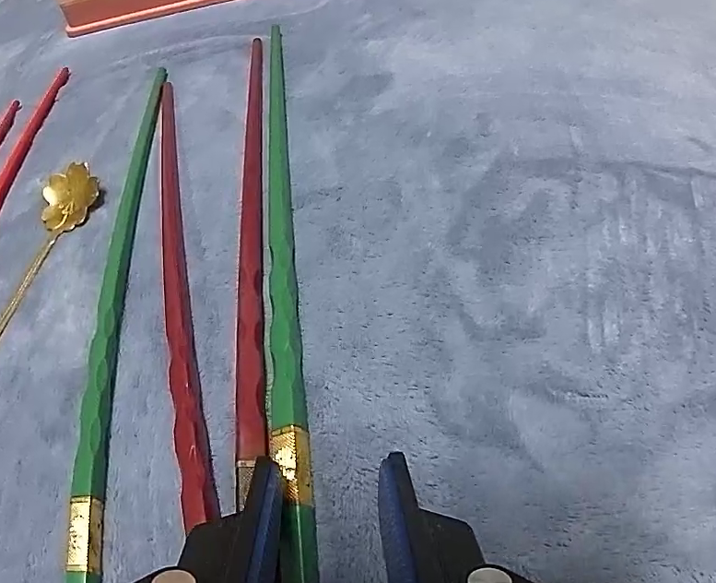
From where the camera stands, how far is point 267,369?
14.9 centimetres

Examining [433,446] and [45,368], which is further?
[45,368]

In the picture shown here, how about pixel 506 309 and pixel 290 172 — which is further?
pixel 290 172

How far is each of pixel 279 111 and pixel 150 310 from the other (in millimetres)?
97

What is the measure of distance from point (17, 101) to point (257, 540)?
0.966ft

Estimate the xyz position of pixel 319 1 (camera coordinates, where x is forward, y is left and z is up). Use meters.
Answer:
(0.278, 0.019, 0.156)

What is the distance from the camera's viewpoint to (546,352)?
0.143 metres

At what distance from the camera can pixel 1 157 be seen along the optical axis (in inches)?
9.32

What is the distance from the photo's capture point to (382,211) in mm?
179

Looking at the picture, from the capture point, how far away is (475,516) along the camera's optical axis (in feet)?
0.396

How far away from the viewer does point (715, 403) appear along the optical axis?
0.127 m

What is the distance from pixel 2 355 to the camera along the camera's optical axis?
164 mm

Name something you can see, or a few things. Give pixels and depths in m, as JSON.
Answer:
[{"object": "green chopstick", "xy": [282, 288], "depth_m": 0.164}, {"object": "gold spoon", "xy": [5, 315], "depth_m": 0.175}]

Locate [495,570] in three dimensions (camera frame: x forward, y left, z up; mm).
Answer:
(77, -21, -42)

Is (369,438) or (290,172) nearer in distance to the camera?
(369,438)

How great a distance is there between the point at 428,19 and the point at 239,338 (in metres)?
0.184

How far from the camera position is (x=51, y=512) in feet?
0.430

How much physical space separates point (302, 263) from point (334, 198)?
2.8 cm
